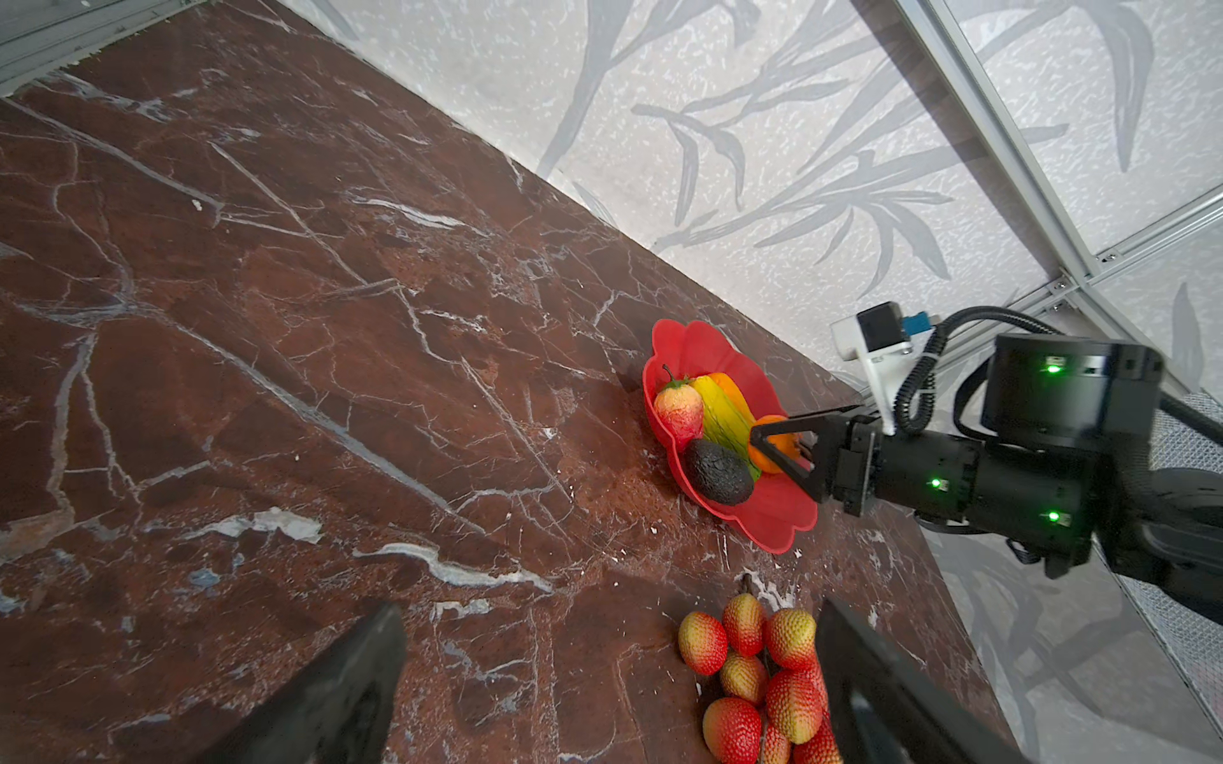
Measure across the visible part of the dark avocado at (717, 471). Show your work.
True span ~ 5.0 cm
Endpoints: (706, 497), (728, 449)
Apparent span = sqrt((728 - 706)**2 + (497 - 449)**2) = 53 px
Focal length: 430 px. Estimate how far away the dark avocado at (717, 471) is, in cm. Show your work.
Depth = focal length * true span / apparent span = 430 * 5.0 / 53 = 40.6 cm
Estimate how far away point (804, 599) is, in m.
0.460
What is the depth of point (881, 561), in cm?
60.6
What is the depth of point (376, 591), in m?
0.238
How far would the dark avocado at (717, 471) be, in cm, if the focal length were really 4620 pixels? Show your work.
Depth = focal length * true span / apparent span = 4620 * 5.0 / 53 = 435.8 cm
